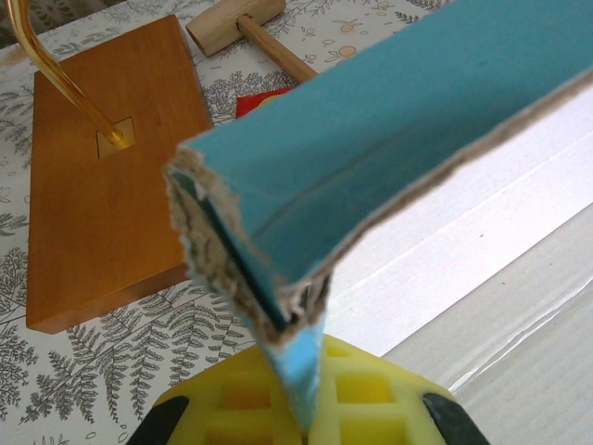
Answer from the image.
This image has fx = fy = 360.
Input: which is nearer, the point at (x=111, y=57) or the point at (x=157, y=124)
Format: JSON
Output: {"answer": "point at (x=157, y=124)"}
Input: Quick one: depth of the point at (x=357, y=167)? Report lengths in centimeters. Format: JSON
Output: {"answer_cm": 5.9}
Input: Judging from the image, how far is the point at (x=357, y=167) from the point at (x=69, y=138)? Report lengths in centimeters. Format: JSON
Output: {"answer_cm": 24.6}
Input: what depth is the point at (x=375, y=423) at
Report lengths in centimeters. Format: JSON
Output: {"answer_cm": 5.9}
Input: How far is the point at (x=72, y=116) from me, looking through this camera? Report lengths in centimeters. Format: JSON
Output: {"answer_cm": 24.8}
Input: So how far away from us is the point at (x=69, y=138) in this picture? Report lengths in centimeters. Format: JSON
Output: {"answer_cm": 23.8}
